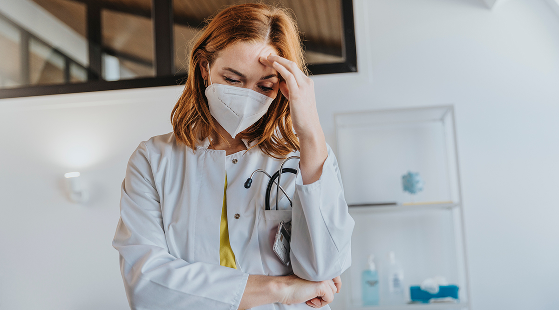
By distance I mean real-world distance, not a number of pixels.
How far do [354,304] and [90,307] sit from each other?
5.14 feet

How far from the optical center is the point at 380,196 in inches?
94.3

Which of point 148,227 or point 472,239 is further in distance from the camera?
point 472,239

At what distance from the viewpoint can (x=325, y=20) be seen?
8.69 feet

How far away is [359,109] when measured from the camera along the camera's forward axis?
245 cm

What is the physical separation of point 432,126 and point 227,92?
5.33 ft

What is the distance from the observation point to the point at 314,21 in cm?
268

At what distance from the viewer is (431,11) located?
248 cm

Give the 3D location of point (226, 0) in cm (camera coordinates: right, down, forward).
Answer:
(-36, -107, 280)

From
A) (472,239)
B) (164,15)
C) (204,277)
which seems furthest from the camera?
(164,15)

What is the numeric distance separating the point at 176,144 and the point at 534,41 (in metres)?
2.23

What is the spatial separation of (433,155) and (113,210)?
1960 millimetres

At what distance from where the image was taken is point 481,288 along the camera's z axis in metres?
2.27

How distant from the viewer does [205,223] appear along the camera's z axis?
112 cm

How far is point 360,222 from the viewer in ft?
7.82

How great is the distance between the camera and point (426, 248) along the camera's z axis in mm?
2324

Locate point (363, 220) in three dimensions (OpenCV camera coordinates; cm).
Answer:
(49, 38, 238)

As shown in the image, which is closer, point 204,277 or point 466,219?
point 204,277

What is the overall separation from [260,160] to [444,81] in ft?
5.41

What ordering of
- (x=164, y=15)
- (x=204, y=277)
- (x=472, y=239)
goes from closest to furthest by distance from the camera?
(x=204, y=277)
(x=472, y=239)
(x=164, y=15)

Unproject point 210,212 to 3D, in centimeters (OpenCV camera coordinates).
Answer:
(-19, 16, 113)

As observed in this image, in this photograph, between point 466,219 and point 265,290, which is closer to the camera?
point 265,290

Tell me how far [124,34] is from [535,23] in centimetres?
264
